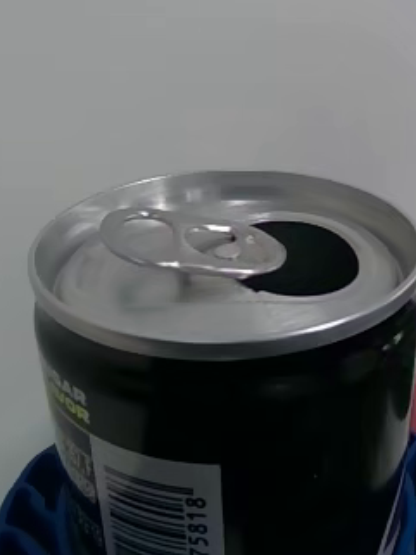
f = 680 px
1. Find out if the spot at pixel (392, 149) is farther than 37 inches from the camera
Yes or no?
No
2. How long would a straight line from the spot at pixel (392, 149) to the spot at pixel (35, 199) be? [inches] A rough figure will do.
Around 10 inches
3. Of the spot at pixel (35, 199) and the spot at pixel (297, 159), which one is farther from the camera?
The spot at pixel (297, 159)
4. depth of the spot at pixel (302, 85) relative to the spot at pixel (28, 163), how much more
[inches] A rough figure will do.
Around 3 inches
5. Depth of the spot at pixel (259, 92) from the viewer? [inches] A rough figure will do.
Around 14 inches
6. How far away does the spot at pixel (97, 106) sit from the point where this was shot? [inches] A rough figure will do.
Around 12 inches
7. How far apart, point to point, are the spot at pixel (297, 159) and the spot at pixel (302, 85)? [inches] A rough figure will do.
Around 2 inches
